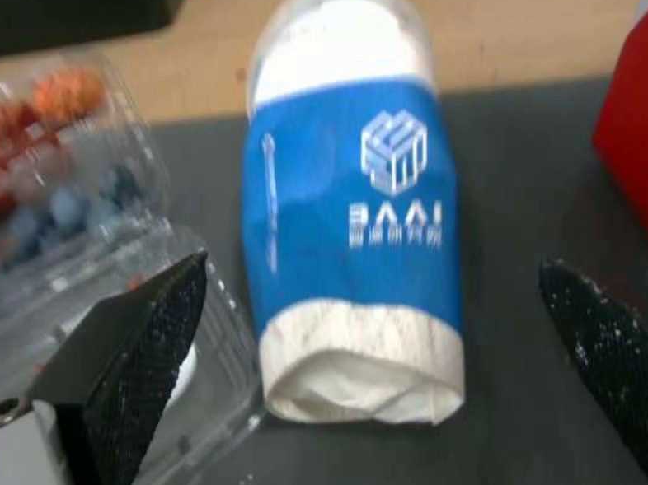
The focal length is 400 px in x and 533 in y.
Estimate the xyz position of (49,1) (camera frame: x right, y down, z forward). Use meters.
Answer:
(-0.273, -0.180, 0.404)

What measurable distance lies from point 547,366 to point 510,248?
55 mm

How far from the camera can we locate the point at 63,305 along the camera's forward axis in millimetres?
204

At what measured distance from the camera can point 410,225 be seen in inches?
6.07

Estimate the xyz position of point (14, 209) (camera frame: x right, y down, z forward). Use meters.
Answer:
(-0.193, -0.015, 0.254)

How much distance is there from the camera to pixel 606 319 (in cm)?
9.2

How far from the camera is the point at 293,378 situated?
0.150 metres

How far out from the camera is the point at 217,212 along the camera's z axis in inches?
9.80

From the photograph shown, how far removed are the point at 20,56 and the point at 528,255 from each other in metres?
0.509

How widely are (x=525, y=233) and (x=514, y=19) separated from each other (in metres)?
0.233

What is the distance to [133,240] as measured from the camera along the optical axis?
0.220 metres

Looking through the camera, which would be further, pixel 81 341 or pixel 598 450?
pixel 598 450

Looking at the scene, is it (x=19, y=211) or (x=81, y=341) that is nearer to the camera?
(x=81, y=341)

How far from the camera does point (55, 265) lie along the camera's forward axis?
0.687ft

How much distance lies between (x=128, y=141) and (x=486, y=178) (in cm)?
24.0

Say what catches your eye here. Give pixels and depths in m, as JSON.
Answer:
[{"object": "paper cup", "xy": [353, 221], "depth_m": 0.153}]

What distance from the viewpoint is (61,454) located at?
2.66 inches
